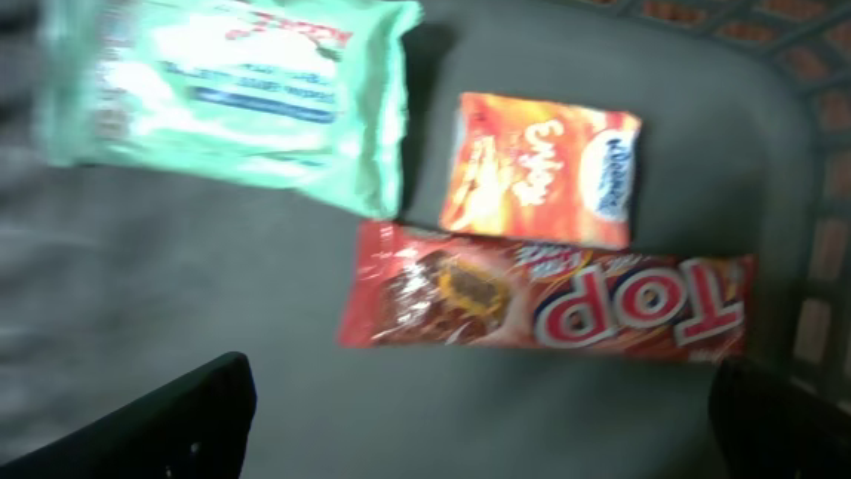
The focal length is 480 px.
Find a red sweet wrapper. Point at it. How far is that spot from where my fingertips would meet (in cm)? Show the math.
Where the fingertips would meet: pixel (473, 382), depth ≈ 9.5 cm
Red sweet wrapper: pixel (449, 288), depth ≈ 19.1 cm
Forward = object depth - fingertip depth = 19.1 - 9.5 = 9.6 cm
Right of the fingertips ≈ -1.0 cm
Down from the fingertips ≈ -0.4 cm
Total distance = sqrt(forward^2 + right^2 + down^2) = sqrt(9.6^2 + (-1.0)^2 + (-0.4)^2) = 9.7 cm
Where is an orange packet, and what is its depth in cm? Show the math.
Position in the image: (544, 160)
Edges: (455, 161), (632, 180)
Span in the image = sqrt((632 - 455)^2 + (180 - 161)^2) = 178 px
Actual span ≈ 6.9 cm
Depth = focal length * actual span / span in the image = 480 * 6.9 / 178 = 18.6 cm
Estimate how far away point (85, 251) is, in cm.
19.0
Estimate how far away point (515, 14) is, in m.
0.202
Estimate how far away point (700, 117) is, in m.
0.215
